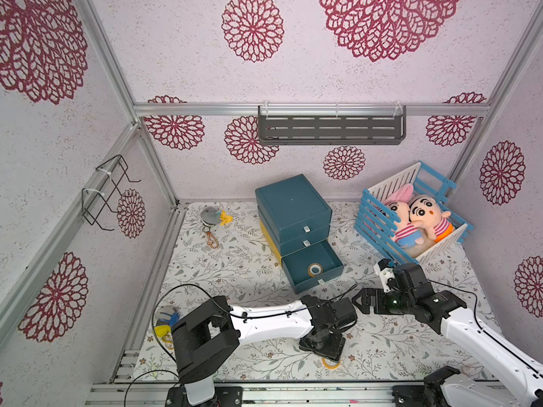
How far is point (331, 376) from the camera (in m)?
0.801
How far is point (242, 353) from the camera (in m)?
0.841
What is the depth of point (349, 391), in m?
0.784
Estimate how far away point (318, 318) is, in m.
0.583
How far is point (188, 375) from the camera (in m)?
0.451
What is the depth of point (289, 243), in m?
0.917
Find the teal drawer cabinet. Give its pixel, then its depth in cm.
(295, 219), 86.9 cm
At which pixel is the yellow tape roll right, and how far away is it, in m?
(314, 269), 1.012 m
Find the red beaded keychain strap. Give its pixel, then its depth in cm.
(211, 240), 110.4 cm
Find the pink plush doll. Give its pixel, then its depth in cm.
(406, 233), 98.1 cm
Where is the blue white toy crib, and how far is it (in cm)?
(405, 215), 98.8 cm
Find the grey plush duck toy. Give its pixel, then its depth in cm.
(210, 214), 109.9 cm
